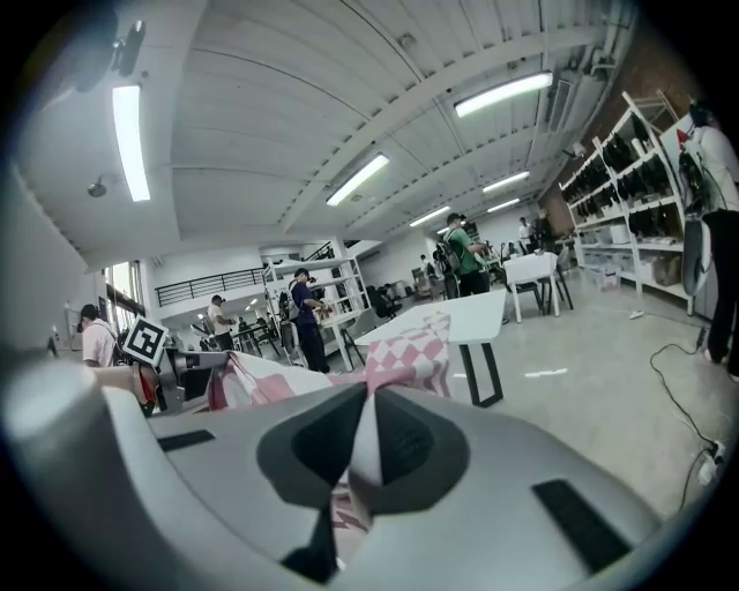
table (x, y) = <468, 314>
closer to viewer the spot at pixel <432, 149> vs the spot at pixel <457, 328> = the spot at pixel <457, 328>
